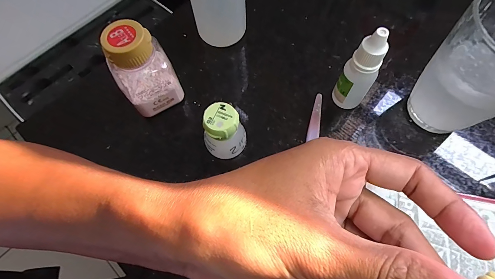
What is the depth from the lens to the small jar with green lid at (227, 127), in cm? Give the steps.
Opposite edges: (224, 102), (224, 159)
Real size across the view ≈ 4.3 cm
Size in pixels = 159 - 102 = 57 px
Focal length ≈ 270 px
Distance from the camera = focal length × real size / size in pixels = 270 × 4.3 / 57 = 20.4 cm
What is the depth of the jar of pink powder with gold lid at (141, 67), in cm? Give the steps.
Opposite edges: (114, 21), (164, 110)
Real size across the view ≈ 7.8 cm
Size in pixels = √((164 - 114)² + (110 - 21)²) = 102 px
Distance from the camera = focal length × real size / size in pixels = 270 × 7.8 / 102 = 20.6 cm
